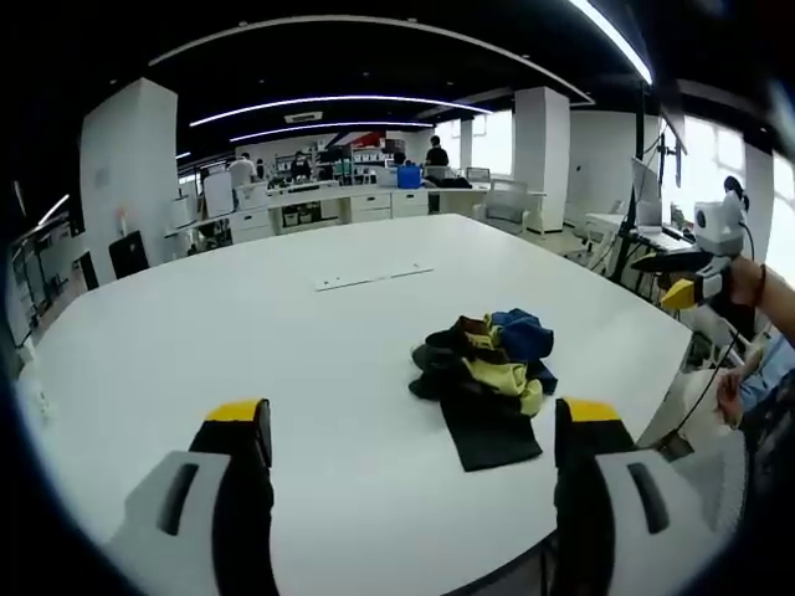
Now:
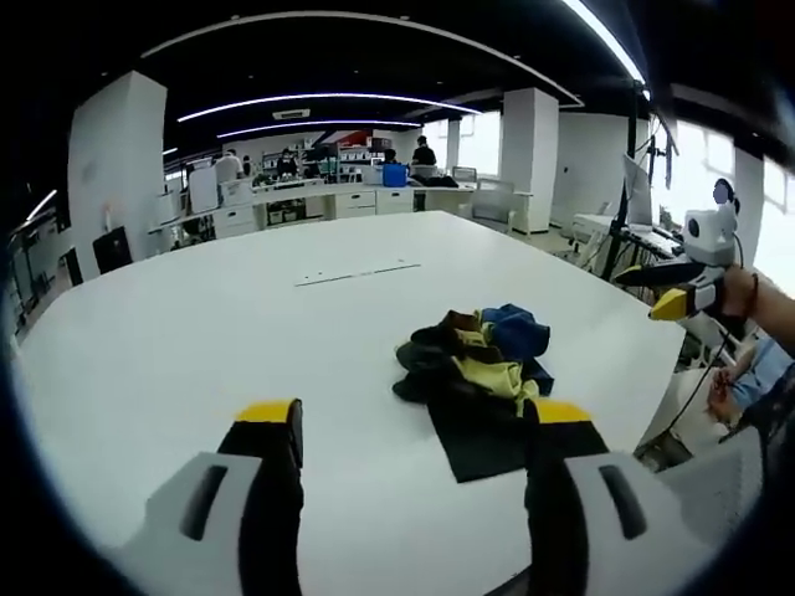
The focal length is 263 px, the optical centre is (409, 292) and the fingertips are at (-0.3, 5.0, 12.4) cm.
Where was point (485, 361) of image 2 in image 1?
[492, 362]
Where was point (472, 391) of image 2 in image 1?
[480, 390]
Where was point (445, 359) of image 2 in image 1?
[456, 360]
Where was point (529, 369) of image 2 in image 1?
[534, 369]
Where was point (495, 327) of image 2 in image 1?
[503, 330]
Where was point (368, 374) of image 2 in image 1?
[381, 375]
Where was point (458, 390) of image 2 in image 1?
[468, 389]
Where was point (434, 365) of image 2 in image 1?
[446, 366]
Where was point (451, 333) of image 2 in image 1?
[462, 336]
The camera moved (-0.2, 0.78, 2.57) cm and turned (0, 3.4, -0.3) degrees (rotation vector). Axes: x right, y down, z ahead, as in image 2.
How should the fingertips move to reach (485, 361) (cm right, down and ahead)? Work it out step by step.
Same point in image 1: (492, 362)
Lens distortion: too large to triangulate
Depth by eye ~ 26.0 cm
Right of the camera ~ 7.9 cm
Down from the camera ~ 7.3 cm
From the fingertips = (right, down, depth) - fingertips = (7.9, 7.3, 26.0) - (-0.3, 5.0, 12.4) = (8.2, 2.3, 13.6) cm
Between the fingers? no
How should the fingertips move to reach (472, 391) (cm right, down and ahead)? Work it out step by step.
Same point in image 1: (480, 390)
Lens distortion: small
With the camera's turn undone = (480, 390) rotated by (0, -3.4, 0.3) degrees = (463, 389)
Parallax in x = 463 - 472 = -9 px, too small to triangulate
Depth by eye ~ 24.1 cm
Right of the camera ~ 6.2 cm
Down from the camera ~ 9.8 cm
From the fingertips = (right, down, depth) - fingertips = (6.2, 9.8, 24.1) - (-0.3, 5.0, 12.4) = (6.5, 4.8, 11.7) cm
Between the fingers? no
